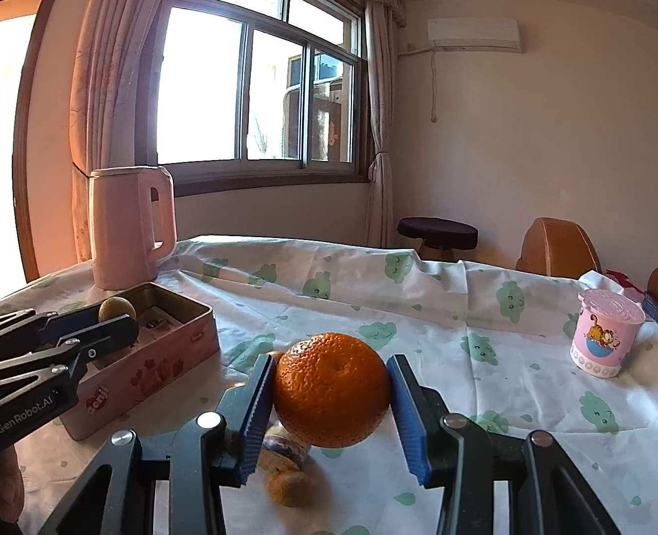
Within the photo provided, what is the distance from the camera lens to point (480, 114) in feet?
6.56

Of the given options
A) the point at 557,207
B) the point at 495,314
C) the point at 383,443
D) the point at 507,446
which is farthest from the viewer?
the point at 557,207

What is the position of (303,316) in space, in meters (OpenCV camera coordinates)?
(-0.033, 0.064, 0.391)

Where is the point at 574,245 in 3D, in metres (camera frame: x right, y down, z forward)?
(1.064, -0.114, 0.993)

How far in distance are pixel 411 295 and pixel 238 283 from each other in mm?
260

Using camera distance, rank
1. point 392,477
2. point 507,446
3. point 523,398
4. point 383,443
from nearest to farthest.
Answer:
point 507,446
point 392,477
point 383,443
point 523,398

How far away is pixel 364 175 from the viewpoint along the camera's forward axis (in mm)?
2372

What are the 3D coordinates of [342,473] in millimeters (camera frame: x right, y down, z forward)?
(9, 139, 171)

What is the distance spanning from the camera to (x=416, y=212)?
99.26 inches

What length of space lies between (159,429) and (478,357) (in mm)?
325

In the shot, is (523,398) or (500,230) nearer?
(523,398)

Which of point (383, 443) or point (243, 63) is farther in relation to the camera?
point (243, 63)

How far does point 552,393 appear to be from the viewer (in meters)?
0.23

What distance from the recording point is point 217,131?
139.2cm

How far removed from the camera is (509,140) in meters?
1.92

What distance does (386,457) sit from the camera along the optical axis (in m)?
0.18

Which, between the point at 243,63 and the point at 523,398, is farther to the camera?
the point at 243,63

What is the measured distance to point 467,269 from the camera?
420 mm

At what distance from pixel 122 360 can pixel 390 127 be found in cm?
245.4

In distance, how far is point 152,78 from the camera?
93.5 cm

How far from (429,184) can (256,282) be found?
2.29 metres

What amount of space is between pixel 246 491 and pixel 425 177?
258.8 centimetres

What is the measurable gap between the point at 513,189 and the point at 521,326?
2141 millimetres
